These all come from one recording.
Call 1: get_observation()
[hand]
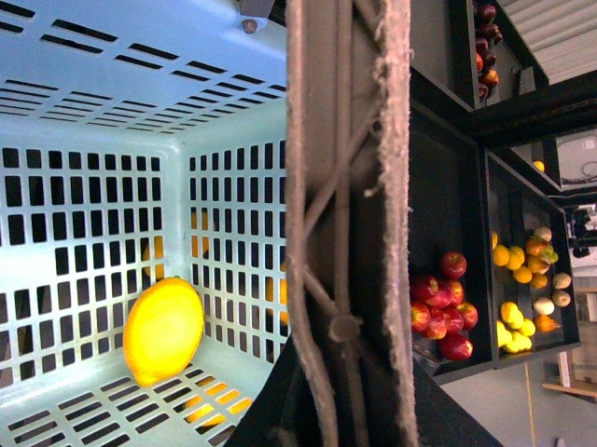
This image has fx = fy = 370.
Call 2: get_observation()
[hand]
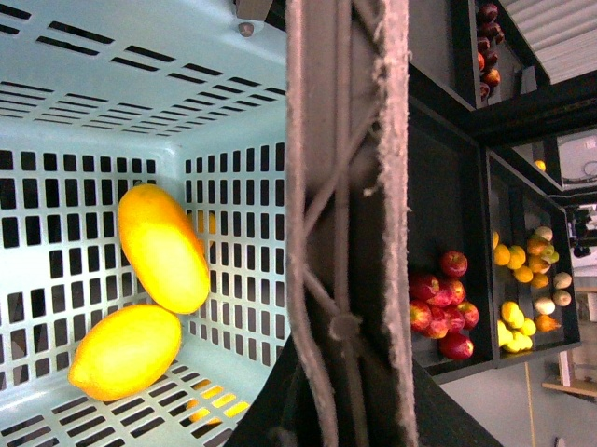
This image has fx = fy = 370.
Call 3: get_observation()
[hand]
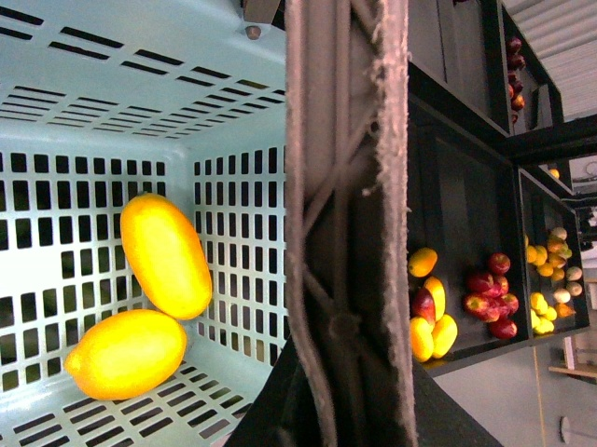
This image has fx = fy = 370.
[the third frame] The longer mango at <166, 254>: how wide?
0.057 meters
